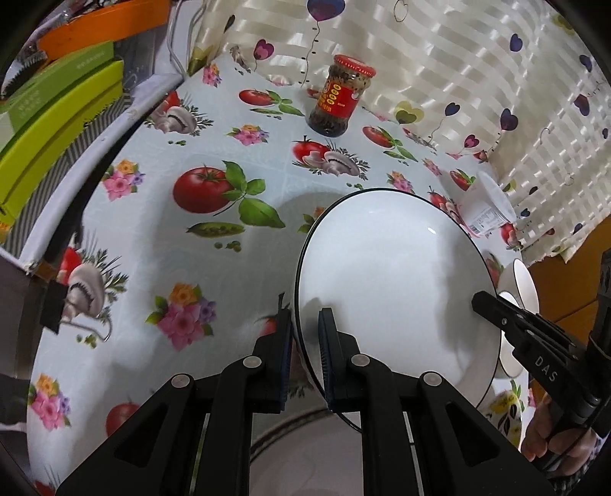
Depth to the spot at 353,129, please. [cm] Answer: 39.4 cm.
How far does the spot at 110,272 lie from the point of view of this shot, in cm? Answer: Somewhere near 16.2 cm.
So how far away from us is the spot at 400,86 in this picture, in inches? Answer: I'd estimate 14.8 in.
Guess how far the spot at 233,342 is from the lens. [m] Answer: Around 0.176 m.
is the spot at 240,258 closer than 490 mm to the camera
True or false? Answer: True
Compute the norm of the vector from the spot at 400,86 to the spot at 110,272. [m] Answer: It comes to 0.585 m.
